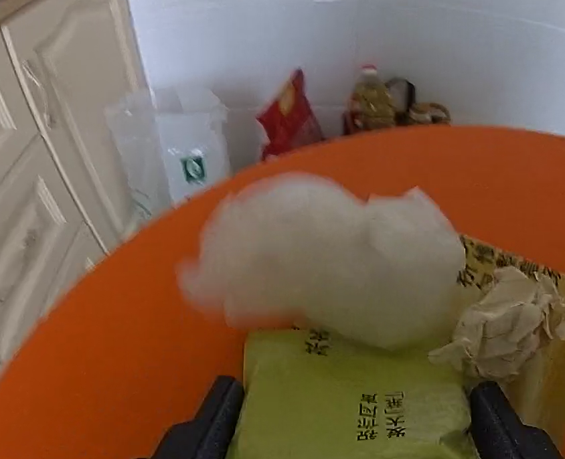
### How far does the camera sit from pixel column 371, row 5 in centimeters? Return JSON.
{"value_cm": 83.6}

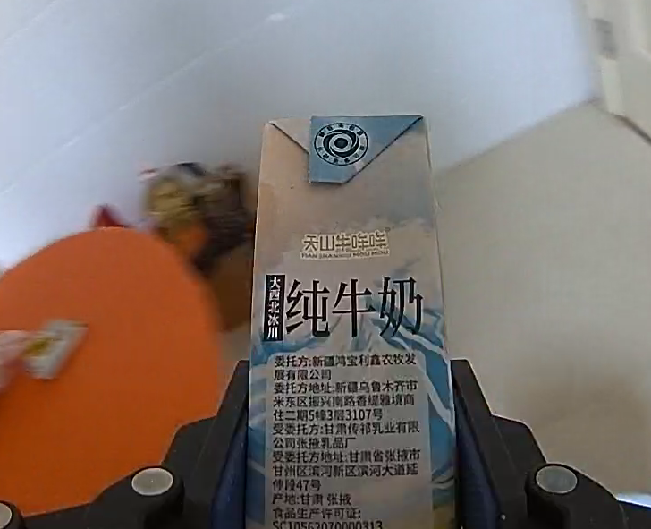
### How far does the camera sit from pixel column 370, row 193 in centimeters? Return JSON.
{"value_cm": 11.5}

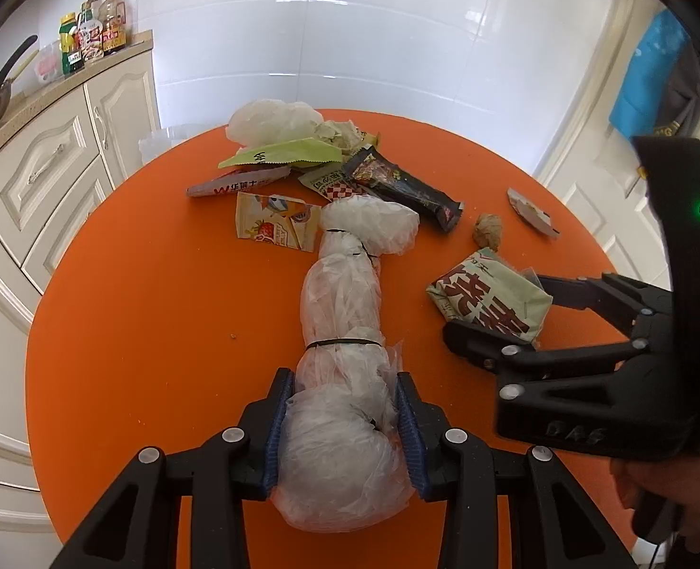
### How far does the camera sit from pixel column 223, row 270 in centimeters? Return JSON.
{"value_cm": 17.7}

